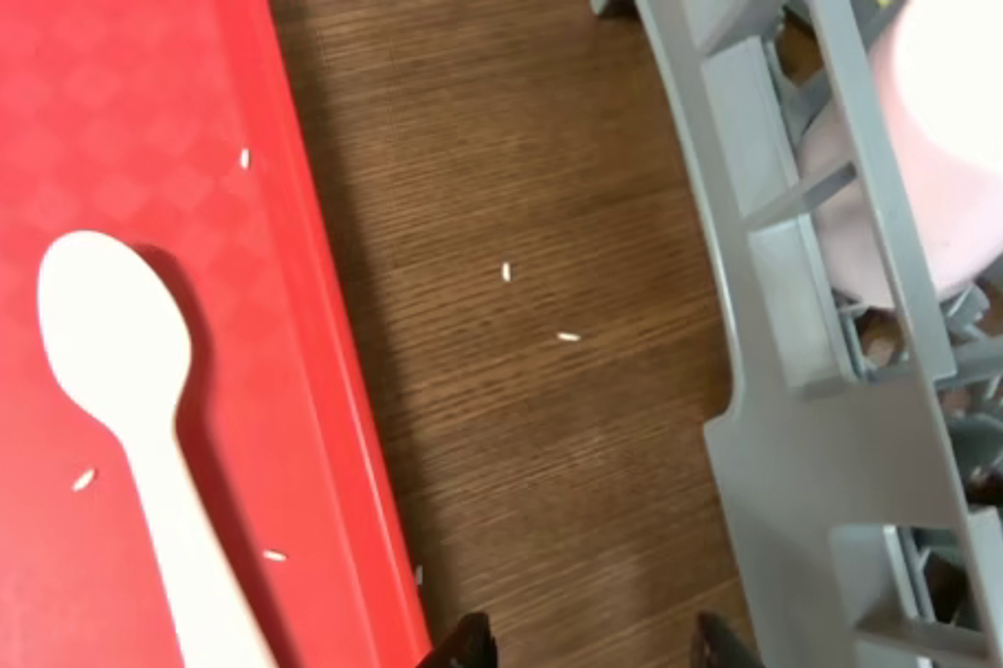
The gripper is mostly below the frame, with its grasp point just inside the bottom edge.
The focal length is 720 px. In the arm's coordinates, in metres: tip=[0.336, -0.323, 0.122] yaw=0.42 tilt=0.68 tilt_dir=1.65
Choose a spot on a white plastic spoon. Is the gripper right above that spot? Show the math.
White plastic spoon: at (117, 339)
Going straight down, the gripper lands at: (484, 580)
Gap right in the image ≈ -0.102 m
Gap up in the image ≈ 0.065 m
Image right, in the arm's axes = (cos(yaw), sin(yaw)) = (cos(0.42), sin(0.42)) = (0.913, 0.408)
Image up, in the arm's axes = (-sin(yaw), cos(yaw)) = (-0.408, 0.913)
Move = gap right × image right + gap up × image up = -0.102 × (0.913, 0.408) + 0.065 × (-0.408, 0.913) = (-0.120, 0.018) m
Target = tip + move = (0.336, -0.323) + (-0.120, 0.018) = (0.216, -0.305) m
Distance to move = √((-0.120)² + 0.018²) = 0.121 m
Lined up (within 0.02 m)? 0.121 ≥ 0.02, so no
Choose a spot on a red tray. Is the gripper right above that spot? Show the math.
Red tray: at (86, 106)
Going straight down, the gripper lands at: (484, 580)
Gap right in the image ≈ -0.122 m
Gap up in the image ≈ 0.137 m
Image right, in the arm's axes = (cos(yaw), sin(yaw)) = (cos(0.42), sin(0.42)) = (0.913, 0.408)
Image up, in the arm's axes = (-sin(yaw), cos(yaw)) = (-0.408, 0.913)
Move = gap right × image right + gap up × image up = -0.122 × (0.913, 0.408) + 0.137 × (-0.408, 0.913) = (-0.167, 0.075) m
Target = tip + move = (0.336, -0.323) + (-0.167, 0.075) = (0.169, -0.248) m
Distance to move = √((-0.167)² + 0.075²) = 0.183 m
Lined up (within 0.02 m)? 0.183 ≥ 0.02, so no
